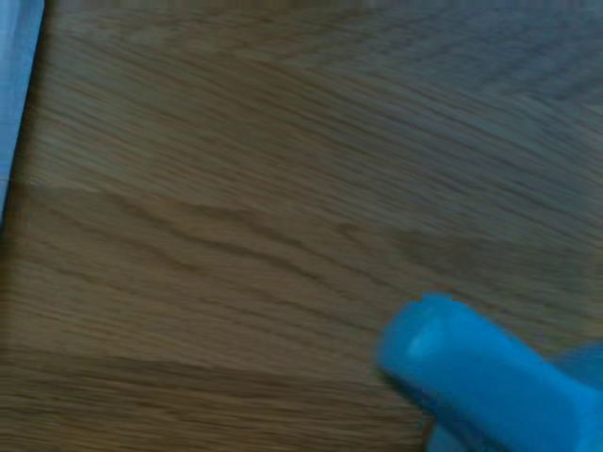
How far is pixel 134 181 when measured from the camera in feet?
0.605

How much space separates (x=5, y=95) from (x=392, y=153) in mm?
126

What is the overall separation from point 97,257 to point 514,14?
6.45 inches

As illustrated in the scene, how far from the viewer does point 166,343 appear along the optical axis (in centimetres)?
17.9

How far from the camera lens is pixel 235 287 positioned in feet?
0.597

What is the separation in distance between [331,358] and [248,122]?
8.2 cm

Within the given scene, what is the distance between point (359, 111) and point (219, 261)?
69 mm

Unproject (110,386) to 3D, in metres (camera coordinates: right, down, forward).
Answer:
(-0.061, 0.049, 0.176)

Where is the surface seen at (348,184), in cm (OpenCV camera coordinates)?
(1.3, -1.5, 18.8)

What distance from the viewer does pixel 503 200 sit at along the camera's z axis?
7.52 inches

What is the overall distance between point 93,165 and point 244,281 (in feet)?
0.202

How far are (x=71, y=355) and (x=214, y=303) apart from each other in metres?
0.046

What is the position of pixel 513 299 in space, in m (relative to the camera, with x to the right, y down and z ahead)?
(0.067, 0.023, 0.187)

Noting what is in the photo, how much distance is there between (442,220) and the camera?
18.9cm

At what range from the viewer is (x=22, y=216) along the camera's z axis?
181 mm

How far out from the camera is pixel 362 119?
191 millimetres

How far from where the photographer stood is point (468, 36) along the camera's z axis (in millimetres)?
197

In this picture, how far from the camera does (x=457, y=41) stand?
19.7cm
